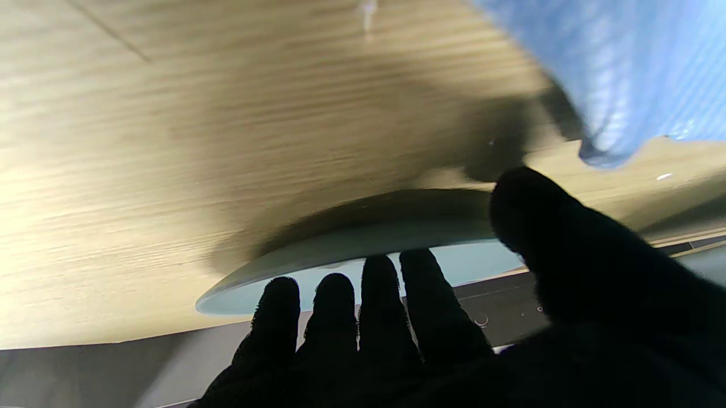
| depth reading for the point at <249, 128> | 6.7 centimetres |
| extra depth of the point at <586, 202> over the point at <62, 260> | 4.7 centimetres |
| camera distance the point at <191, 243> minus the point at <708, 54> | 5.4 centimetres |
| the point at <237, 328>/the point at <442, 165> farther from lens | The point at <237, 328> |
